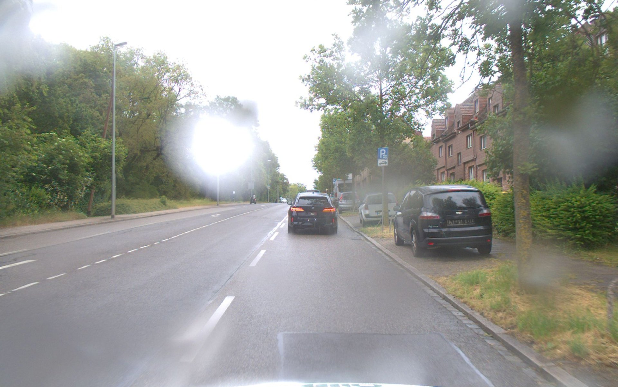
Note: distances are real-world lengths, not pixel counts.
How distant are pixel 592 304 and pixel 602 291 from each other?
3.57 ft

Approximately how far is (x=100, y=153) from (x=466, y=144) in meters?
30.1

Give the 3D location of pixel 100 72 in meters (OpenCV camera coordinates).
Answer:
(-20.16, -10.65, 49.13)

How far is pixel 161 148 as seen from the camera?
208 feet

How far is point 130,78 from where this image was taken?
6034 centimetres

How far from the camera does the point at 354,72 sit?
19.1 meters

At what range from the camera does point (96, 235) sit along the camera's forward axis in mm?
19000

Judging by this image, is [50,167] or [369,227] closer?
[369,227]

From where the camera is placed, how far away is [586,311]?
5.94 m

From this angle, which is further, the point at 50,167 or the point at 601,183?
the point at 50,167

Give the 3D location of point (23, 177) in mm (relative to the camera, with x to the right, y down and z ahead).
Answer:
(-13915, -587, 24852)

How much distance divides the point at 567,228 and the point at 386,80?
11.1m

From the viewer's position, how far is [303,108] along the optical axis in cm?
2131

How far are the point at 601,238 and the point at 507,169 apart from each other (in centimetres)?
403

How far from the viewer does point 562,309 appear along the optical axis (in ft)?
20.1

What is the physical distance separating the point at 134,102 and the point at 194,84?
10.3m

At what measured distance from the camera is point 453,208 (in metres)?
11.8

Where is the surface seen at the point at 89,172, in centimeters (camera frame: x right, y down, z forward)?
(-1424, -107, 3290)

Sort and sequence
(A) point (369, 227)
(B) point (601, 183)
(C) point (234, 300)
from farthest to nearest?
(A) point (369, 227) > (B) point (601, 183) > (C) point (234, 300)

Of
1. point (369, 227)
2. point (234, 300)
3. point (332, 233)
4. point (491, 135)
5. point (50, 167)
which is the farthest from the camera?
point (50, 167)

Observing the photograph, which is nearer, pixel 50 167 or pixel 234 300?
pixel 234 300

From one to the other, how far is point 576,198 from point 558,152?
115 cm

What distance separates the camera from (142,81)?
59.9m
